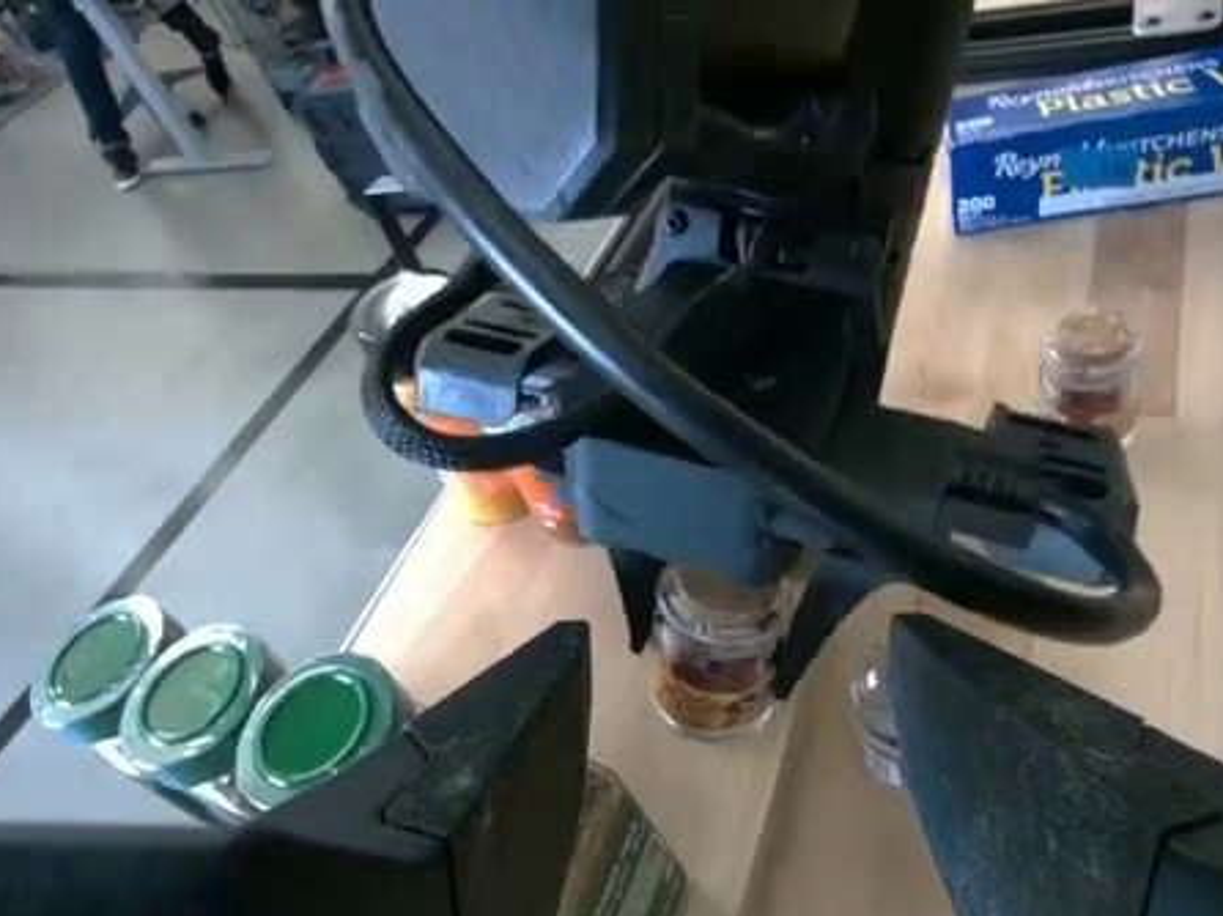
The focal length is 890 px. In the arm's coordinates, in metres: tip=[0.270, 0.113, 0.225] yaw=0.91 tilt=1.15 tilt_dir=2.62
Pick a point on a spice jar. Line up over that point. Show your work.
Spice jar: at (719, 618)
Where the gripper would land: below the image
Gap right in the image ≈ -0.021 m
Gap up in the image ≈ 0.085 m
Image right, in the arm's axes = (cos(yaw), sin(yaw)) = (cos(0.91), sin(0.91)) = (0.614, 0.790)
Image up, in the arm's axes = (-sin(yaw), cos(yaw)) = (-0.790, 0.614)
Move = gap right * image right + gap up * image up = -0.021 * (0.614, 0.790) + 0.085 * (-0.790, 0.614) = (-0.080, 0.036) m
Goal = tip + move = (0.270, 0.113) + (-0.080, 0.036) = (0.190, 0.149) m
Distance to move = sqrt((-0.080)^2 + 0.036^2) = 0.088 m
Already lined up (within 0.02 m)? 0.088 >= 0.02, so no
